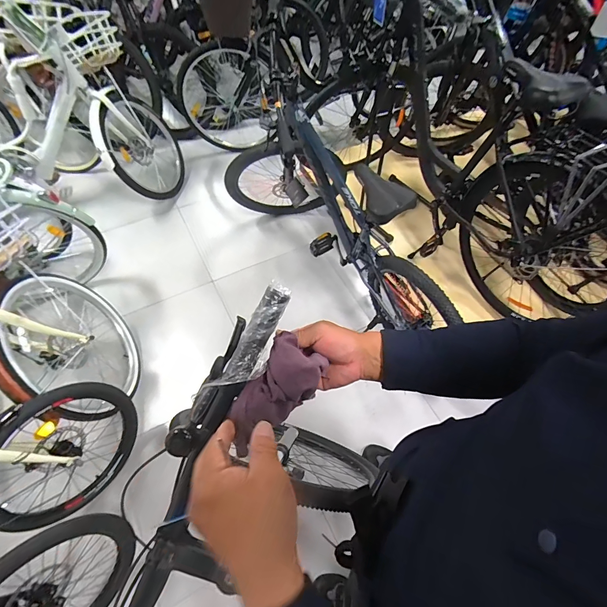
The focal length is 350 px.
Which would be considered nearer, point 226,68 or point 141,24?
point 141,24

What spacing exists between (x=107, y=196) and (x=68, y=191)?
0.258 m

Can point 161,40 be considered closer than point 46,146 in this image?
No

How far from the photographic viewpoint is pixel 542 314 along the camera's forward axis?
4.675 feet

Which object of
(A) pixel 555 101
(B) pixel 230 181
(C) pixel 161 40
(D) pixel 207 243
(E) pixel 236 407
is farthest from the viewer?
(C) pixel 161 40

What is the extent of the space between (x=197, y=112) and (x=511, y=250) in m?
2.082

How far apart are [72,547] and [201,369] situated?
0.942 meters

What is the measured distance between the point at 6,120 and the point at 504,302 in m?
2.728

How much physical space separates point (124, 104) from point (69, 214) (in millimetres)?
864

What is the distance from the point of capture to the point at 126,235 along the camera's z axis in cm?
198.3

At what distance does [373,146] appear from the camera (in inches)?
77.72

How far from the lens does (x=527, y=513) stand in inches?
8.18

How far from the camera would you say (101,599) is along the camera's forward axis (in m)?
1.112

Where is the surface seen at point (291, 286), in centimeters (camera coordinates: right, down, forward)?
(-5.5, -8.0, 185.6)

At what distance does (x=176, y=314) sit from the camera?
1.785m

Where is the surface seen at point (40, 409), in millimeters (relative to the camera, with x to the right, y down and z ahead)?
(-772, 319, 1081)

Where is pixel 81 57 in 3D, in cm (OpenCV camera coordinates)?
(-102.5, -113.9, 178.9)

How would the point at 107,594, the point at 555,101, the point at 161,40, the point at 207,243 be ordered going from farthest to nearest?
the point at 161,40 > the point at 207,243 > the point at 107,594 > the point at 555,101

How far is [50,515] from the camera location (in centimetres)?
115.0

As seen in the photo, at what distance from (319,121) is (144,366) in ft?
5.536

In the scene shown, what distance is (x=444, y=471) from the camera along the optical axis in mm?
323

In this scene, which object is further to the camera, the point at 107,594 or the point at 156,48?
the point at 156,48

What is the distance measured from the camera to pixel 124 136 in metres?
1.905
